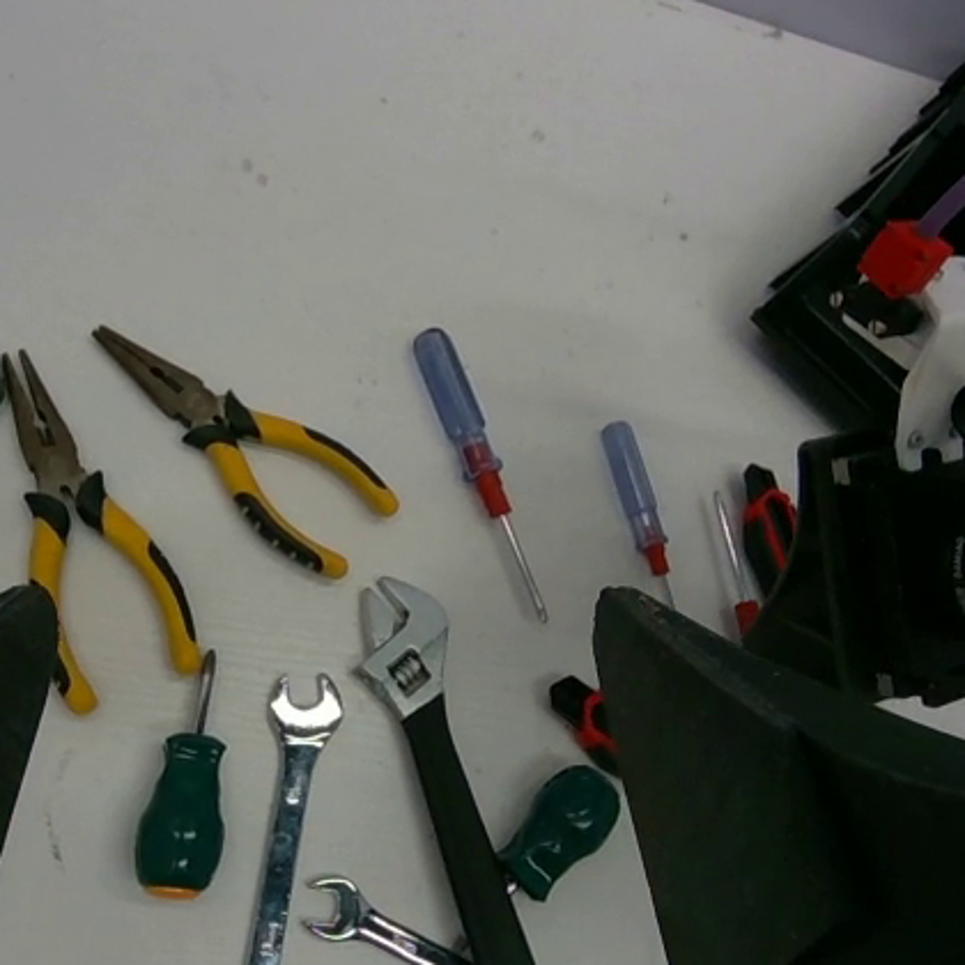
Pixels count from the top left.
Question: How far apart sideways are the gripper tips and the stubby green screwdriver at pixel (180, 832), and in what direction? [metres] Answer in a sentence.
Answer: Taken left-right from the claw, the stubby green screwdriver at pixel (180, 832) is located 0.060 metres left.

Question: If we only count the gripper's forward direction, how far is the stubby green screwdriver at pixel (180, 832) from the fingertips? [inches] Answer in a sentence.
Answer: Along the gripper's pointing direction, the stubby green screwdriver at pixel (180, 832) lies ahead of the fingertips by 1.4 inches.

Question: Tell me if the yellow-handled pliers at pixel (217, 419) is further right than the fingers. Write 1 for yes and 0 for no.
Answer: 0

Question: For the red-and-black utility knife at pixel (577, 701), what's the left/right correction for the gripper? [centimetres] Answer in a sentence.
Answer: For the fingers to line up with the red-and-black utility knife at pixel (577, 701), the hand should shift 10.7 centimetres right.

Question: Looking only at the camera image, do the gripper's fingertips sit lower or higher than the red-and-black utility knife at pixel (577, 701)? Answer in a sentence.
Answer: The gripper's fingertips are higher in the camera image.

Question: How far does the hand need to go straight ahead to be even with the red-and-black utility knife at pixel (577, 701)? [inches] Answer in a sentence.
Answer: The gripper's remaining advance to be level with the red-and-black utility knife at pixel (577, 701) is 4.3 inches.

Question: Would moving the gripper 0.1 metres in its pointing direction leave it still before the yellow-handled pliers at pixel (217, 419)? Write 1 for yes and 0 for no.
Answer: 1

